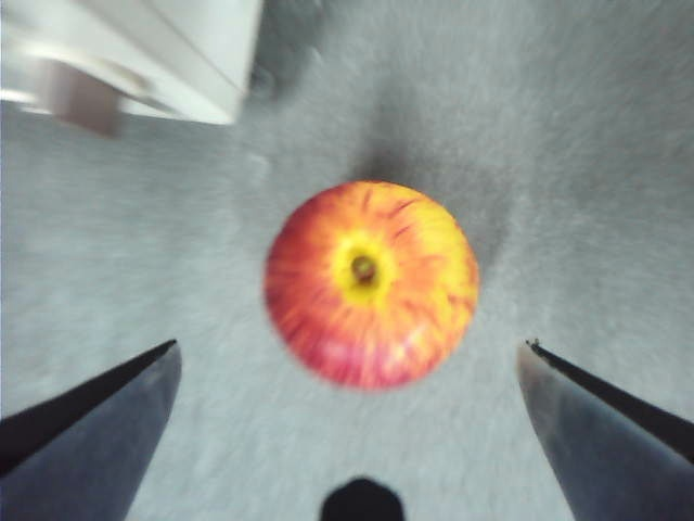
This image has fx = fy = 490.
- depth reading for the apple: 15.6 cm
- true width of the apple: 7.1 cm
